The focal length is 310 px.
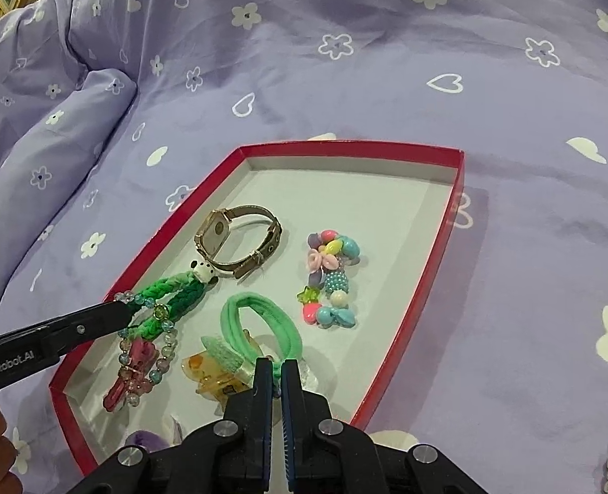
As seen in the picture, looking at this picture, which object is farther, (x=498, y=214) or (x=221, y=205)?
(x=221, y=205)

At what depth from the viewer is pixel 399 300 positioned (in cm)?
15.6

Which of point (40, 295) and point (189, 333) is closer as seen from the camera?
point (189, 333)

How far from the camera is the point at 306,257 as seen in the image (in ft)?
0.66

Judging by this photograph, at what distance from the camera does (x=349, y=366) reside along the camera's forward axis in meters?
0.14

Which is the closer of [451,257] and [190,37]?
[451,257]

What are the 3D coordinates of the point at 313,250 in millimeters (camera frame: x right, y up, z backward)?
(5, -2, -175)

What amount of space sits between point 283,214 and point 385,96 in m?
0.16

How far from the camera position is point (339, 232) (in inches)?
8.03

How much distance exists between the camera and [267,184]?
0.27 meters

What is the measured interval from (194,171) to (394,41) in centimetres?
27.7

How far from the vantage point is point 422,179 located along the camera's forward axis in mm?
209

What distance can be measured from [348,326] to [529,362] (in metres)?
0.10

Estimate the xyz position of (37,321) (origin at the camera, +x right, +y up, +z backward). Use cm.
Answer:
(-32.0, -7.9, -26.1)

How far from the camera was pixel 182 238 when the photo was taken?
0.26 m

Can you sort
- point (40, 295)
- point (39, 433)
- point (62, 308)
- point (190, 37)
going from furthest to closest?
point (190, 37), point (40, 295), point (62, 308), point (39, 433)

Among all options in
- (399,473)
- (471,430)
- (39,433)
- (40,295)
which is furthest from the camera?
(40,295)

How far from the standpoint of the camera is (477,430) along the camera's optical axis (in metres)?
0.10

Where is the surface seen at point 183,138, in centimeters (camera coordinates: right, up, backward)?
(-16.0, 15.4, -38.4)

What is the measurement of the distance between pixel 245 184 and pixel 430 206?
17.2 centimetres

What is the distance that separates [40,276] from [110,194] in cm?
16.4

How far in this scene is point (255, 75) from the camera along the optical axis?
1.170 feet

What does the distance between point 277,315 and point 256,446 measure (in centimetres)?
8.4
